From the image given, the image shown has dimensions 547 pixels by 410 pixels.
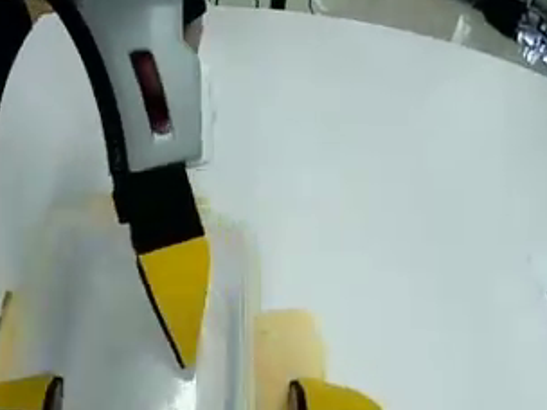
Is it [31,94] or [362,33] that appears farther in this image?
[362,33]

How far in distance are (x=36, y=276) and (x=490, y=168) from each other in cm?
46.1

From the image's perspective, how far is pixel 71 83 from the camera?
1.162 feet

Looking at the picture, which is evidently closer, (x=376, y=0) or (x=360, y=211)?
(x=360, y=211)

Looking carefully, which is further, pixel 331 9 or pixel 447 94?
pixel 331 9

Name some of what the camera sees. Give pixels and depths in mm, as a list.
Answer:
- container (132, 403): 182 mm

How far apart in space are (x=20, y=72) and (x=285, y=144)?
1.063 feet

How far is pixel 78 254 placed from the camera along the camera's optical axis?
9.13 inches

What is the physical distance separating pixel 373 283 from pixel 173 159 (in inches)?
8.08

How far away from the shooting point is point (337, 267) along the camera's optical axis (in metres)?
0.27

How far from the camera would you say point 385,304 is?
257 millimetres

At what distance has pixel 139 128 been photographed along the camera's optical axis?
0.10 metres

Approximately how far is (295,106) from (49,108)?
0.25 metres

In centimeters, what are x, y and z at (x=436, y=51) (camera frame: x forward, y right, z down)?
(59.0, 30.3, -25.9)

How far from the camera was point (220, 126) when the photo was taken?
34.2cm

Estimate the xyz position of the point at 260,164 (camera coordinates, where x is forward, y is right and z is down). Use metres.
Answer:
(0.320, -0.011, -0.034)

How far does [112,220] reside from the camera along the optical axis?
0.26 meters

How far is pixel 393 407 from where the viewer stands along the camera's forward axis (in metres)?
0.21
